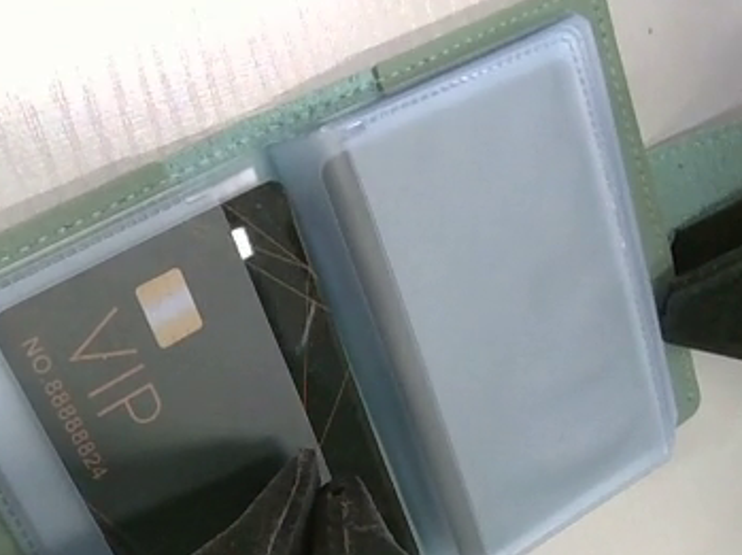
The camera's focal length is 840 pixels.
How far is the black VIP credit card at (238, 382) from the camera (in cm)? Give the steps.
True size ≈ 5.2 cm
Opposite edges: (56, 450), (337, 346)
Size in the image = √((337 − 56)² + (450 − 346)²) = 300 px
Depth = focal length × true size ÷ size in the image = 840 × 5.2 ÷ 300 = 14.6 cm
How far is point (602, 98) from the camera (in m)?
0.168
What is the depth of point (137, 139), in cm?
13.3
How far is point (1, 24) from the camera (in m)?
0.120
